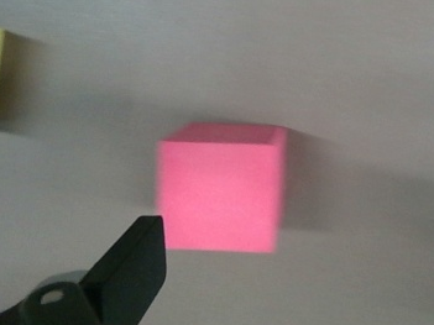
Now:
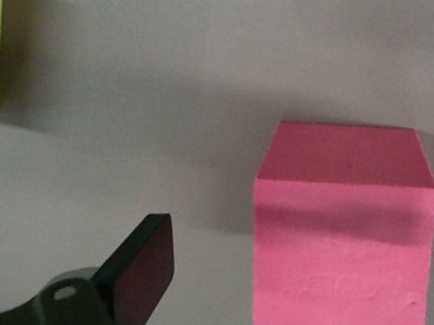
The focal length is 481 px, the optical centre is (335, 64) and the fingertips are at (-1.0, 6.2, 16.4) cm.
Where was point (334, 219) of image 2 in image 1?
[210, 168]
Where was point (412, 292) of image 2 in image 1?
[265, 218]
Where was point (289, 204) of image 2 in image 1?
[179, 157]
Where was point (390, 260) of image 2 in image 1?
[249, 196]
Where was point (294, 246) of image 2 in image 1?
[183, 186]
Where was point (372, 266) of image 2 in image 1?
[237, 200]
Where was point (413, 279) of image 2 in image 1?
[266, 209]
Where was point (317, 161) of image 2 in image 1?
[204, 136]
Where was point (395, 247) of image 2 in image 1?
[252, 187]
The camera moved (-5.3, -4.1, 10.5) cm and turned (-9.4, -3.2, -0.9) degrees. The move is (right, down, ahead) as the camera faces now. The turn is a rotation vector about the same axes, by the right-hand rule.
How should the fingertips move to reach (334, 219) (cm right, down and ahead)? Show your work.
Match in image 1: (210, 168)
Lens distortion: small
With the camera's turn undone = (210, 168) rotated by (9.4, 3.2, 0.9) degrees = (240, 85)
Disparity in y = 85 - 219 = -134 px
Pixels from centre = 85 - 64 = 21 px
Depth = (focal length * move down - pixels from centre * move ahead) / disparity = (481 * (-4.1) - 21 * 10.5) / (-134) = (-1972.1 - 220.5) / (-134) = -2192.6 / (-134) = 16.4 cm
Right of the camera = (x - centre x) * depth / focal length = (334 - 335) * 16.4 / 481 = 0.0 cm
Down from the camera = (y - centre y) * depth / focal length = (219 - 64) * 16.4 / 481 = 5.3 cm
Offset = (right, down, depth) - fingertips = (0.0, 5.3, 16.4) - (-1.0, 6.2, 16.4) = (1.0, -0.9, 0.0) cm
Between the fingers? yes
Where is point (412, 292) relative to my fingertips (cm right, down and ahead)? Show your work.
Match in image 1: (265, 218)
Lens distortion: small
With the camera's turn undone = (265, 218) rotated by (9.4, 3.2, 0.9) degrees = (293, 133)
Disparity in y = 133 - 292 = -159 px
Pixels from centre = 133 - 64 = 69 px
Depth = (focal length * move down - pixels from centre * move ahead) / disparity = (481 * (-4.1) - 69 * 10.5) / (-159) = (-1972.1 - 724.5) / (-159) = -2696.6 / (-159) = 17.0 cm
Right of the camera = (x - centre x) * depth / focal length = (412 - 335) * 17.0 / 481 = 2.7 cm
Down from the camera = (y - centre y) * depth / focal length = (292 - 64) * 17.0 / 481 = 8.1 cm
Offset = (right, down, depth) - fingertips = (2.7, 8.1, 17.0) - (-1.0, 6.2, 16.4) = (3.7, 1.9, 0.6) cm
Between the fingers? no
